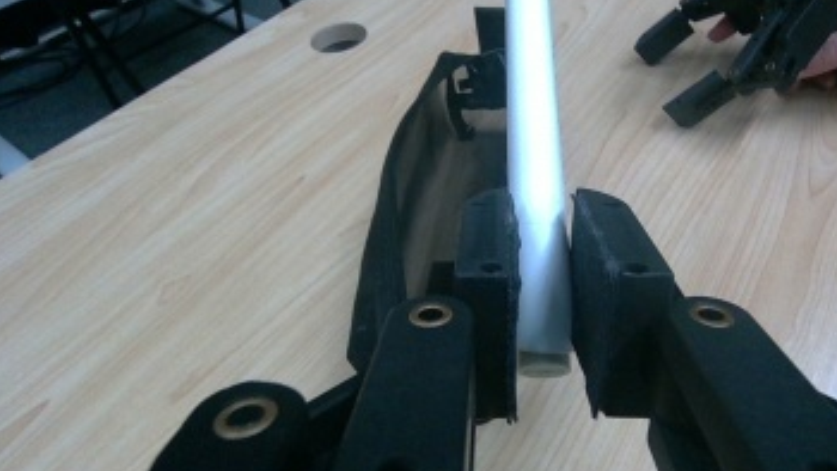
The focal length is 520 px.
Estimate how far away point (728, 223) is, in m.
0.297
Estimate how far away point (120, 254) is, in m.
0.309
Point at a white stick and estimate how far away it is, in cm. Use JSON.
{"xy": [532, 120], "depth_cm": 12.2}
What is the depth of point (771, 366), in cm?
6.2
